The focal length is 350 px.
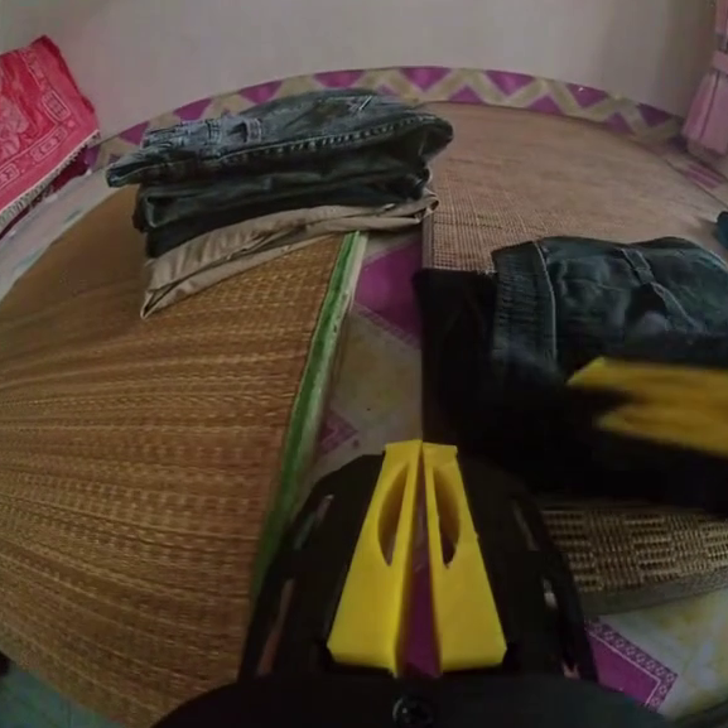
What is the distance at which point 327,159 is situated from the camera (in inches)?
16.00

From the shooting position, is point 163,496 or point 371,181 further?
point 371,181

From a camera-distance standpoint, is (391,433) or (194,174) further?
(194,174)

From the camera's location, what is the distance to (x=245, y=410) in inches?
11.34

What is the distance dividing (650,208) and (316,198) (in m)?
0.707

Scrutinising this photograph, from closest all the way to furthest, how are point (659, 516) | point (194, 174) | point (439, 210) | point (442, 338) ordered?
point (659, 516) < point (442, 338) < point (194, 174) < point (439, 210)

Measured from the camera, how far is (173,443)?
276 mm

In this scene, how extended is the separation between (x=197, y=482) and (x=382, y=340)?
218 mm

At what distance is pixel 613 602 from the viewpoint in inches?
6.23

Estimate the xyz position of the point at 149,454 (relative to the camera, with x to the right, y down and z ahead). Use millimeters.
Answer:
(-186, 67, 271)

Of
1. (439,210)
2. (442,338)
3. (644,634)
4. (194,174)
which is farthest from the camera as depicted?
(439,210)

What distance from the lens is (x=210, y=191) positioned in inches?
15.67

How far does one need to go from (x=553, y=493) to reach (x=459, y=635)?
20.5cm

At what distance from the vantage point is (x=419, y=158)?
0.417 meters

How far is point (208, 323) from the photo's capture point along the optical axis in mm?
379

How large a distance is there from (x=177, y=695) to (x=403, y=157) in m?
0.559

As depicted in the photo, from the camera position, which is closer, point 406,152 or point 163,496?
point 163,496

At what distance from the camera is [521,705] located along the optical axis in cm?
3.3

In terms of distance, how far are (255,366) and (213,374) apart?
42mm

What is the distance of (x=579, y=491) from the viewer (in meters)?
0.210

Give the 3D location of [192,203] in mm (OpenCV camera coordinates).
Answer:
(-211, -200, 399)

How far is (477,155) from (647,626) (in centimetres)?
95.2

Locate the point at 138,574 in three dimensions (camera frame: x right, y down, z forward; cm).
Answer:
(-17.2, 13.8, 20.1)
